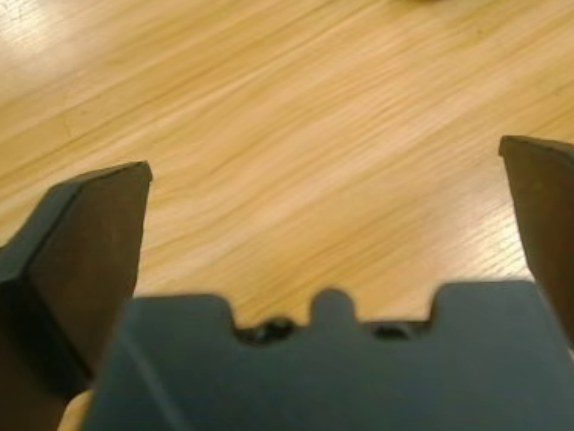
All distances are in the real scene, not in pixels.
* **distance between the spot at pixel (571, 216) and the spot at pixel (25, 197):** 29.2 centimeters
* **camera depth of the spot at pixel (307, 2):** 29.5 centimeters
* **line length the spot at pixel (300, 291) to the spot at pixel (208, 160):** 9.7 centimeters
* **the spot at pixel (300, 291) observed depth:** 26.3 centimeters
